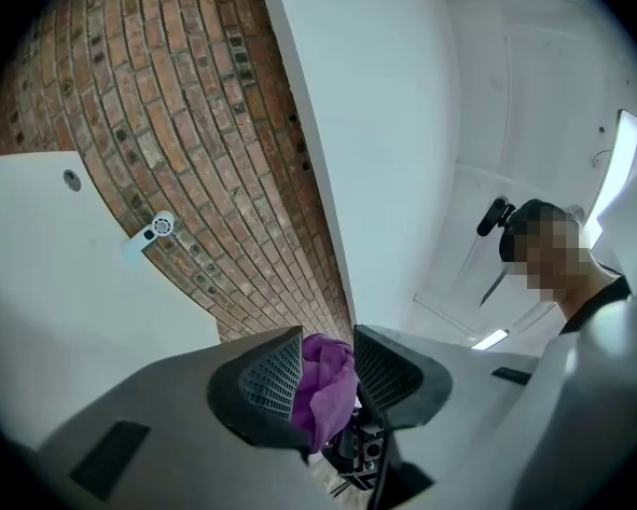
- need distance the spot at <391, 126> to the spot at <391, 272>
(Unit: centimeters) Digits only.
= 108.1
- Please report the distance between the lens and the spot at <470, 260>. (Unit: centimeters) Digits only.
= 172.2
- How far is the spot at <470, 260> away from the spot at <295, 126> (centimeters)? Digits only.
= 253.7
- Taking depth into account, what's the distance between the spot at <438, 295> and the spot at <377, 202> (centimeters)? Digits only.
= 282.2
- How far is the spot at <391, 272> from where the picture was taken (centimeters)? Digits only.
= 131.3
- Report the depth value at the spot at <295, 126>. (Unit: centimeters) Digits only.
= 50.8
- Find the depth of the spot at <377, 202>. (Unit: centimeters) Digits only.
= 75.4
- Which is the closer of the two, the spot at <438, 295> or the spot at <383, 225>?
= spot at <383, 225>
